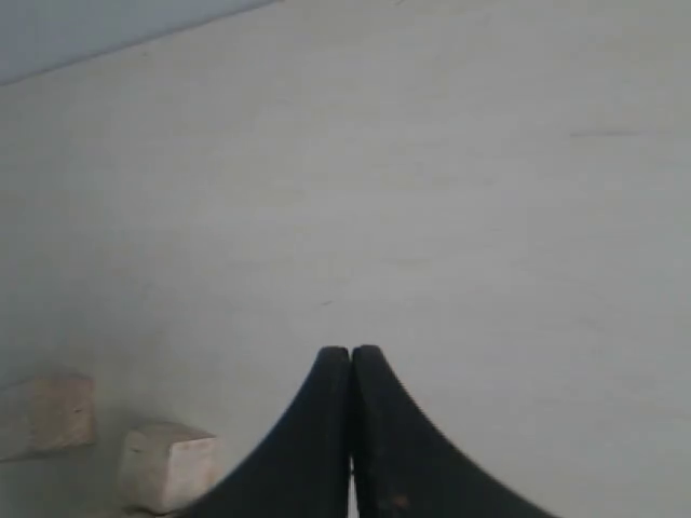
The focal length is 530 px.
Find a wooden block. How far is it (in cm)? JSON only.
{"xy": [46, 412], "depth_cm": 37.1}
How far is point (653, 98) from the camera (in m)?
0.263
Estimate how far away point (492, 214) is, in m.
0.288
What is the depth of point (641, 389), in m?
0.236
